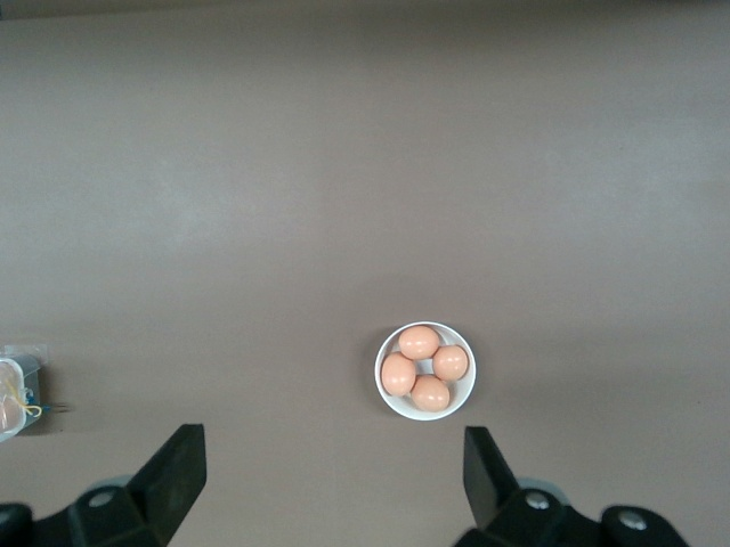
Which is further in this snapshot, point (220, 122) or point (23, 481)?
point (23, 481)

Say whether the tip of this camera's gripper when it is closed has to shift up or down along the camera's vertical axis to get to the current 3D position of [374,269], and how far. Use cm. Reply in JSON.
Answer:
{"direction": "up", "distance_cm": 6.7}

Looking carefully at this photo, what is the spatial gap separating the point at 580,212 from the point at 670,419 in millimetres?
290

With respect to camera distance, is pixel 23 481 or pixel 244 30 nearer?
pixel 244 30

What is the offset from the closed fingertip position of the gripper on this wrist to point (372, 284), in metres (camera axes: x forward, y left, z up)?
(0.399, -0.017, 0.048)

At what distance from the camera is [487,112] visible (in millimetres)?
545

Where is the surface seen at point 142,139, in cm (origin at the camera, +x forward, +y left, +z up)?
(56.2, 29.0, 17.4)

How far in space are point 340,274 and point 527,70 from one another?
34.3cm

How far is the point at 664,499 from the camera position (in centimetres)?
56.3

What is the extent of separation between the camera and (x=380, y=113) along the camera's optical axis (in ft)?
1.803

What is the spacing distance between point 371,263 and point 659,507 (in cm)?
48.7

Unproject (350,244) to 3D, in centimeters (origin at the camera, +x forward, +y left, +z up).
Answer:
(56.1, 2.2, 3.9)

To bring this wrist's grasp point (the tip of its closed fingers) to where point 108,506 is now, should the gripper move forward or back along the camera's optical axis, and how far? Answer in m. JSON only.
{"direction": "back", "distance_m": 0.061}

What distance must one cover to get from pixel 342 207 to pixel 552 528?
489mm

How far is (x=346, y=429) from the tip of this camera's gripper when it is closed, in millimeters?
435

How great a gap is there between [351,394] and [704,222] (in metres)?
0.492

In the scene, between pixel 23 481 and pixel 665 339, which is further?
pixel 23 481

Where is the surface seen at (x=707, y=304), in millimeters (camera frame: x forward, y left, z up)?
(549, -427, -37)

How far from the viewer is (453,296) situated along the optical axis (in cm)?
56.0

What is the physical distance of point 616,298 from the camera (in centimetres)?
55.3

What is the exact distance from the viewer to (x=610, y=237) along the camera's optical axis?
0.549 m

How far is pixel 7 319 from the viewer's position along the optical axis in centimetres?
58.4

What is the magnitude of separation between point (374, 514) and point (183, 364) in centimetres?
32.2

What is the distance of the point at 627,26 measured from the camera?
53.4 cm

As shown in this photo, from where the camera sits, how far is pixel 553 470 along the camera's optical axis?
56.7 cm
